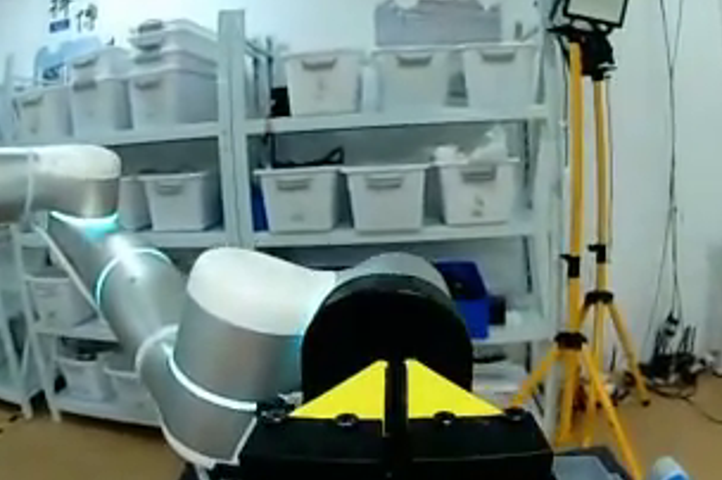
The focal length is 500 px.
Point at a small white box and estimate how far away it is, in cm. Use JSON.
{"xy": [385, 193], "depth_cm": 170.2}
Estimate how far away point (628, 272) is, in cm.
233.1
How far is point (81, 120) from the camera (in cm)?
179.2
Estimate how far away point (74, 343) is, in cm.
212.6
